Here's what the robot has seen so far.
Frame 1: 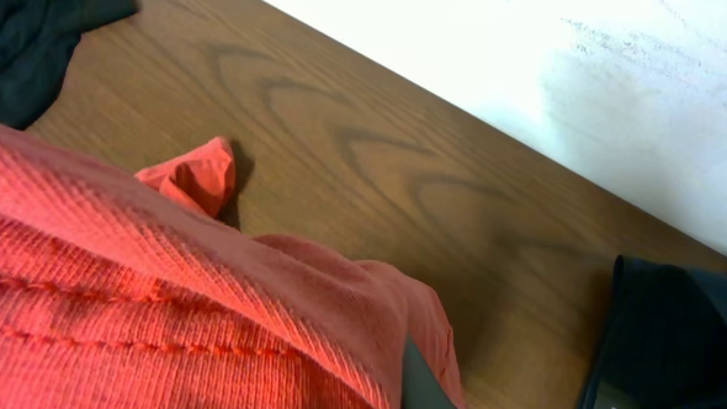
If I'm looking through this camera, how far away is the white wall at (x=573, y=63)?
311 millimetres
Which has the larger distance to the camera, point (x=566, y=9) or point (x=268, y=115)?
Point (x=268, y=115)
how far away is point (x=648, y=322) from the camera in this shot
289 millimetres
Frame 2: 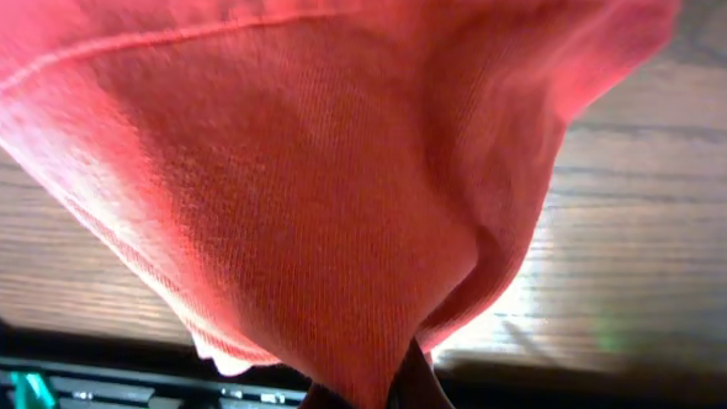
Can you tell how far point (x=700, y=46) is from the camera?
133 millimetres
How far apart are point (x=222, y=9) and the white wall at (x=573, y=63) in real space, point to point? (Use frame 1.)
416 millimetres
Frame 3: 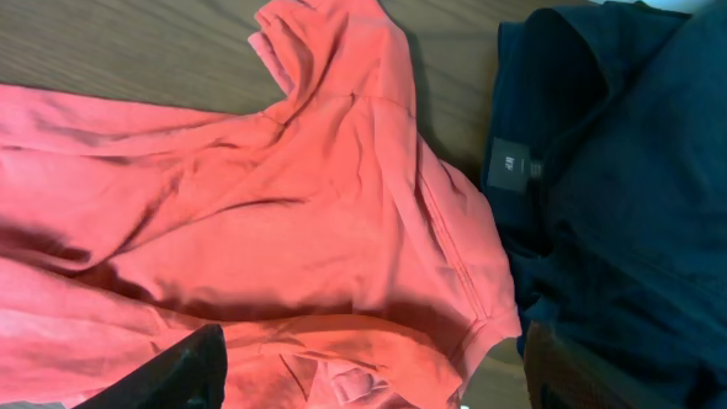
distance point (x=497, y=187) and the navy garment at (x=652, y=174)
97 millimetres
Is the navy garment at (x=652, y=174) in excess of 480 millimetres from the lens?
No
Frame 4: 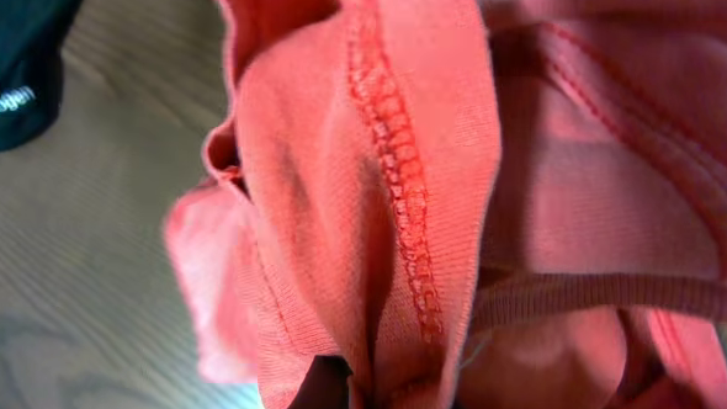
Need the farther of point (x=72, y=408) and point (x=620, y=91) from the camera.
Point (x=72, y=408)
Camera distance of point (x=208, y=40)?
301 millimetres
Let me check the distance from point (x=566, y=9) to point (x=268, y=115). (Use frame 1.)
294 millimetres
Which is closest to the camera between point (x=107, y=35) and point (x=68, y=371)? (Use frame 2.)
Point (x=107, y=35)
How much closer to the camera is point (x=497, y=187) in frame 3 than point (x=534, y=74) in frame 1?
47 millimetres
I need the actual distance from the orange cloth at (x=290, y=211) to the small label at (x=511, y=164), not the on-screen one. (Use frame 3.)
178 millimetres
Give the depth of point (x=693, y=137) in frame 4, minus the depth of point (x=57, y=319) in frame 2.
-97 millimetres
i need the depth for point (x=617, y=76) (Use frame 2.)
141 millimetres
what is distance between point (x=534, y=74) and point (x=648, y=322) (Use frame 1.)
217 millimetres
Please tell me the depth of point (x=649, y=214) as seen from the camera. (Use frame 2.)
159 millimetres
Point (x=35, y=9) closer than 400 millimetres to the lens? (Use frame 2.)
Yes
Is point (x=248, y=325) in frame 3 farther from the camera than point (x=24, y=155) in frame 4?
No
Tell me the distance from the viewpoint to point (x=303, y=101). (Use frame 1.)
441 millimetres
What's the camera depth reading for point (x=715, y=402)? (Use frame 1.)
248 millimetres
